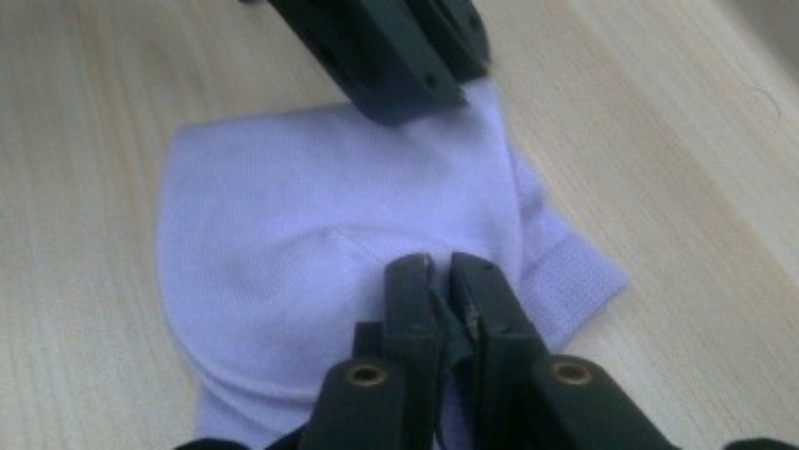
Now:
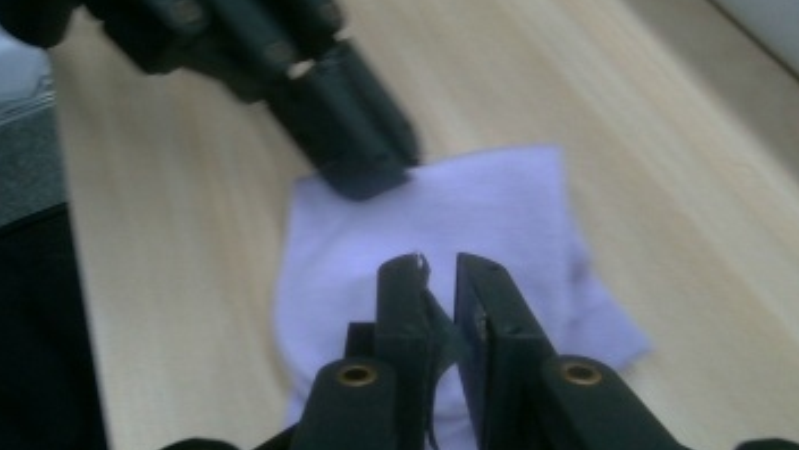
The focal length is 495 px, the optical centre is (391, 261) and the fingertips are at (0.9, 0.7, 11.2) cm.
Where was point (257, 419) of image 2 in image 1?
[169, 400]
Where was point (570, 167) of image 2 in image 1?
[554, 91]
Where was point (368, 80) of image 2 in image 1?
out of view
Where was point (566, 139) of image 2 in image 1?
[550, 58]
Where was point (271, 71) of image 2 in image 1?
out of view
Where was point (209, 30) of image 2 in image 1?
out of view
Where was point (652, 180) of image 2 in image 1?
[649, 107]
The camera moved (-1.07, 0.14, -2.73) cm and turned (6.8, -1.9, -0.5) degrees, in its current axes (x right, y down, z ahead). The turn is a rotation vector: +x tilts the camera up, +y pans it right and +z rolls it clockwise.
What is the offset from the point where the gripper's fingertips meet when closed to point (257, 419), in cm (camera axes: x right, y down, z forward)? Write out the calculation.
In image 1: (169, 400)
Lens distortion: small
Corrected for the turn = (169, 400) rotated by (-6.8, 1.9, 0.5) degrees = (178, 461)
Parallax in x = 178 - 257 = -79 px
Pixels from centre = 178 - 391 = -213 px
Depth = (focal length · move right - pixels from centre · move ahead) / parallax = (495 · (-1.07) - (-213) · (-2.73)) / (-79) = (-529.65 - 581.49) / (-79) = -1111.14 / (-79) = 14.1 cm
Right of the camera = (x - centre x) · depth / focal length = (257 - 391) · 14.1 / 495 = -3.8 cm
Down from the camera = (y - centre y) · depth / focal length = (419 - 261) · 14.1 / 495 = 4.5 cm
Offset = (right, down, depth) - fingertips = (-3.8, 4.5, 14.1) - (0.9, 0.7, 11.2) = (-4.7, 3.8, 2.9) cm
Between the fingers? no
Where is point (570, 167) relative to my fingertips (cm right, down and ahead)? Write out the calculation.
In image 1: (554, 91)
Lens distortion: small
Corrected for the turn = (554, 91) rotated by (-6.8, 1.9, 0.5) degrees = (568, 154)
Parallax in y = 154 - 167 = -13 px
Pixels from centre = 154 - 261 = -107 px
Depth = (focal length · move down - pixels from centre · move ahead) / parallax = (495 · 0.14 - (-107) · (-2.73)) / (-13) = (69.3 - 292.11) / (-13) = -222.81 / (-13) = 17.1 cm
Right of the camera = (x - centre x) · depth / focal length = (570 - 391) · 17.1 / 495 = 6.2 cm
Down from the camera = (y - centre y) · depth / focal length = (167 - 261) · 17.1 / 495 = -3.2 cm
Offset = (right, down, depth) - fingertips = (6.2, -3.2, 17.1) - (0.9, 0.7, 11.2) = (5.3, -3.9, 5.9) cm
Between the fingers? no
